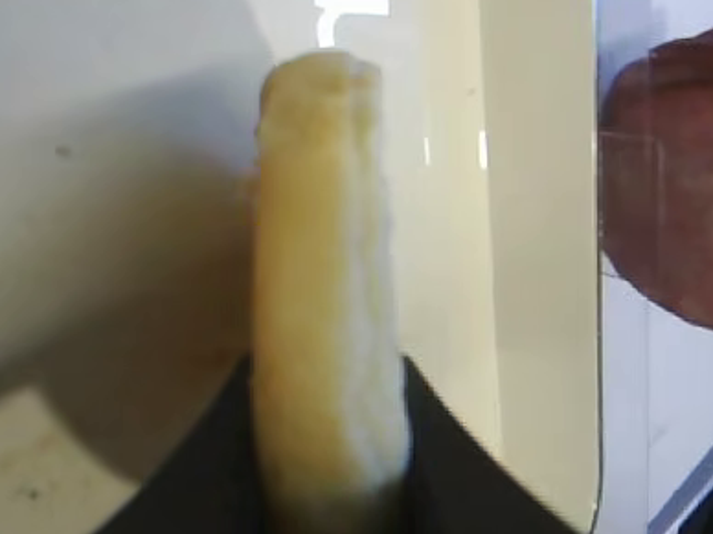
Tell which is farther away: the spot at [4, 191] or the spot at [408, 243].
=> the spot at [408, 243]
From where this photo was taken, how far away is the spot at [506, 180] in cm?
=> approx. 21.4 cm
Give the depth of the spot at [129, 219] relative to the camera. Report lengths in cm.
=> approx. 14.0 cm
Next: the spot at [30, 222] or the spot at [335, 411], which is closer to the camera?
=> the spot at [335, 411]
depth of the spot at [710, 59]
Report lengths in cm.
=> approx. 21.1 cm
